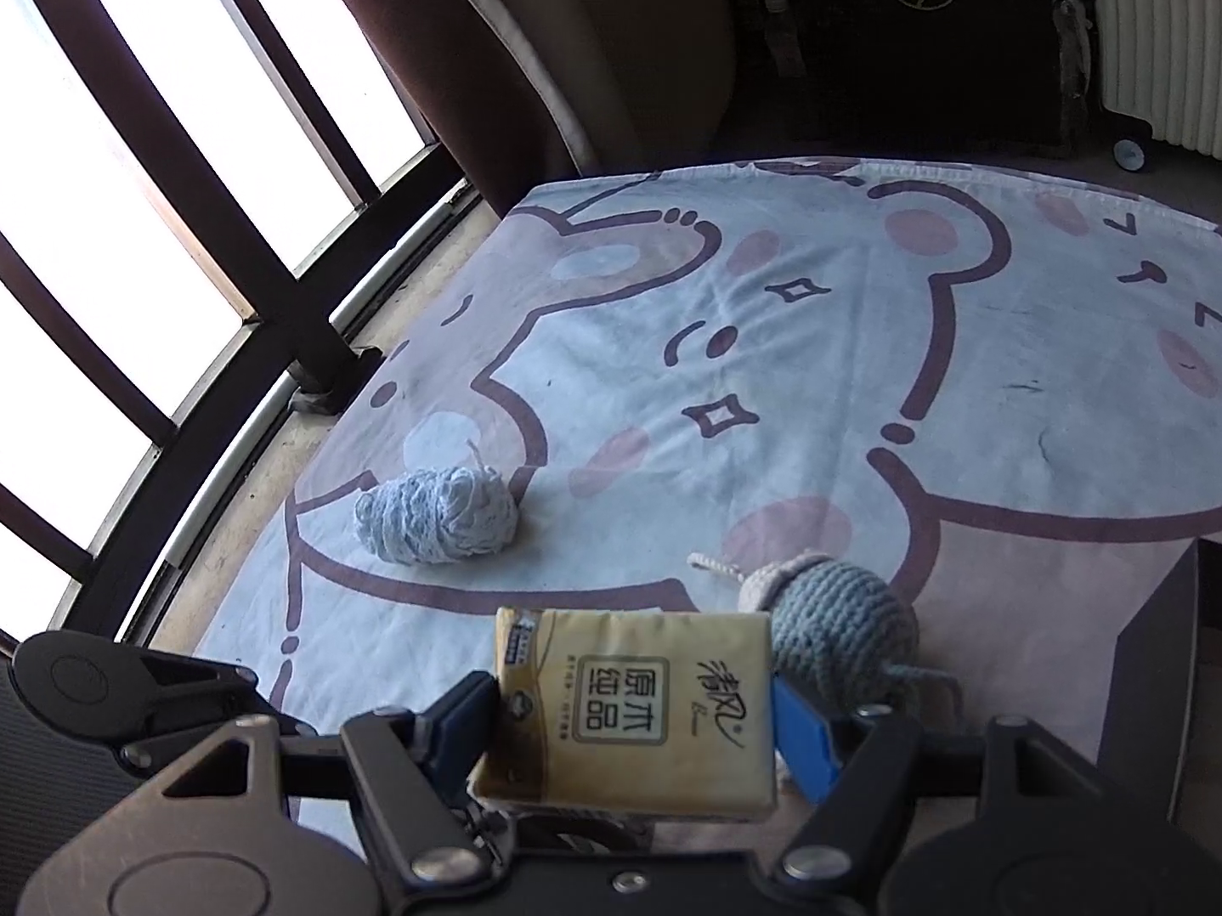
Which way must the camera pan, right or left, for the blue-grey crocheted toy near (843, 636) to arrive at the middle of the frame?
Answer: Right.
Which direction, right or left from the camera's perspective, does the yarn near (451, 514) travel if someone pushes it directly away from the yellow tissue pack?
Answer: Left.
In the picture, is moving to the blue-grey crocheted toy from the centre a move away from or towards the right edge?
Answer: Towards.
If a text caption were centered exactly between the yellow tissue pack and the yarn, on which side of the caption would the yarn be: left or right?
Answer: Left.
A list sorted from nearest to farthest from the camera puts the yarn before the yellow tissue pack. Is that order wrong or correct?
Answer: Wrong.
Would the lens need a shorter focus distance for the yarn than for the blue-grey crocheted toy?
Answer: No.
